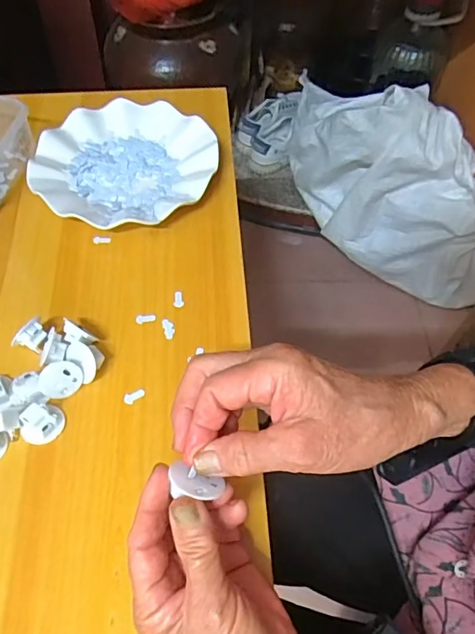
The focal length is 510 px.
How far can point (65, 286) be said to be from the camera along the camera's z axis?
1.475 feet

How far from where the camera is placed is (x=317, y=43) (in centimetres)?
135.8

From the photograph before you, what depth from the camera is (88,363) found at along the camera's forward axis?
1.276 feet

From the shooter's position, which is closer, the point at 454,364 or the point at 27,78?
the point at 454,364

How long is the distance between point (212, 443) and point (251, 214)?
0.986 metres

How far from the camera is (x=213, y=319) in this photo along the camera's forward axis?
43.9 centimetres

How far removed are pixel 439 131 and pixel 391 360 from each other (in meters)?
0.422

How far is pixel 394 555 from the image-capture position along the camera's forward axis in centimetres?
37.7

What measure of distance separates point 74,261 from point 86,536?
0.250m

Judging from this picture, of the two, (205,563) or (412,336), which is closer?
(205,563)

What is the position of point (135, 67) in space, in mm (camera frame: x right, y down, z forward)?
(-223, -532, 1128)

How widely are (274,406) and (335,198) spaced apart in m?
0.893

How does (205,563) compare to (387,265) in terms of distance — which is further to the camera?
(387,265)

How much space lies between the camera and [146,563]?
0.271m

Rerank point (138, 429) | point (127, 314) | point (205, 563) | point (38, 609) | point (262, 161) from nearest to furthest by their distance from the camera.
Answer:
point (205, 563) < point (38, 609) < point (138, 429) < point (127, 314) < point (262, 161)

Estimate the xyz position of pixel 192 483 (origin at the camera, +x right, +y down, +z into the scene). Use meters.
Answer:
(-0.025, 0.093, 0.276)

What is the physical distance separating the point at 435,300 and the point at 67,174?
817 mm

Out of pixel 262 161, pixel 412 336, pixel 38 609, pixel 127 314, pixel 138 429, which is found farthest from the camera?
pixel 262 161

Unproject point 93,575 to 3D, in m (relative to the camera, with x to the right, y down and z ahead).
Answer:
(-0.095, 0.170, 0.315)

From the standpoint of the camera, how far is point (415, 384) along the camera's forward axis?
28.7 centimetres

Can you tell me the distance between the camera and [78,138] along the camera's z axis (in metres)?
0.557

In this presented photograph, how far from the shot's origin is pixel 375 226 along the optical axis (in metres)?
1.051

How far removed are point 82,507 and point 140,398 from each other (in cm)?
9.2
